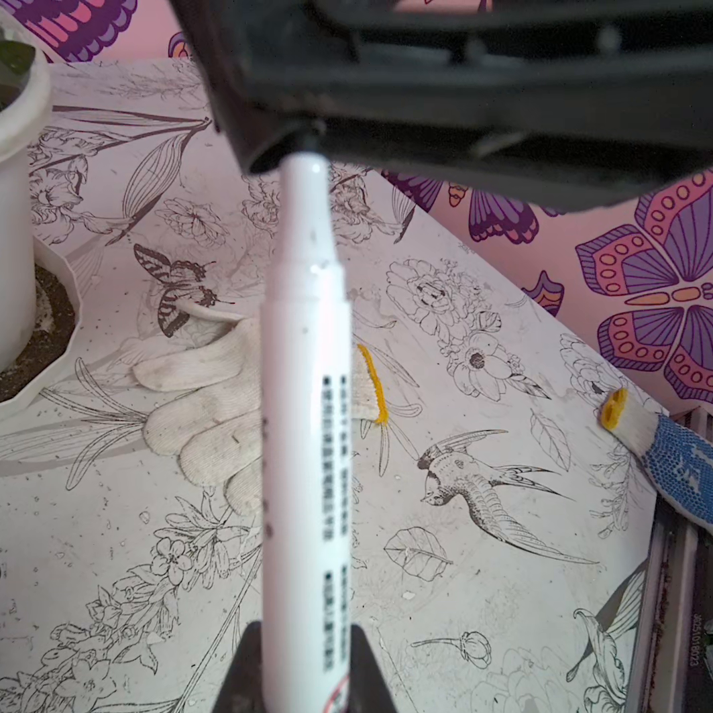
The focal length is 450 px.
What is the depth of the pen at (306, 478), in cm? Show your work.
True size ~ 1.2 cm
Edge pixels: (262, 478), (350, 478)
Size in the image = 350 - 262 = 88 px
Distance = focal length * true size / size in the image = 450 * 1.2 / 88 = 6.1 cm
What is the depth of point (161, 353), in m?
0.313
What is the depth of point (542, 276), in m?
0.568
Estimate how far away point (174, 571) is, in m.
0.238
